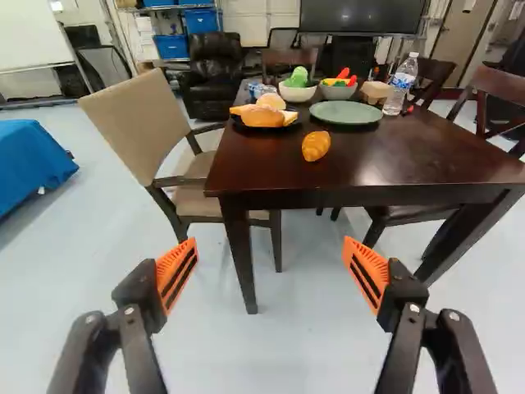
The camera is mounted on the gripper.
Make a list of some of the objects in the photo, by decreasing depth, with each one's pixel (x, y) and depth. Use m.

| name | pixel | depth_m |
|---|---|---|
| black leather armchair | [208, 91] | 2.434 |
| dark wooden chair | [271, 59] | 1.244 |
| dark wooden chair | [432, 74] | 0.882 |
| white bowl | [290, 94] | 0.810 |
| green vegetable | [299, 78] | 0.807 |
| green plate | [342, 112] | 0.730 |
| bread | [273, 100] | 0.715 |
| bread | [237, 111] | 0.662 |
| bread | [289, 116] | 0.655 |
| beige chair | [140, 117] | 0.644 |
| clear water bottle | [406, 74] | 0.640 |
| black plate | [239, 124] | 0.638 |
| bread | [255, 116] | 0.572 |
| bread | [315, 145] | 0.453 |

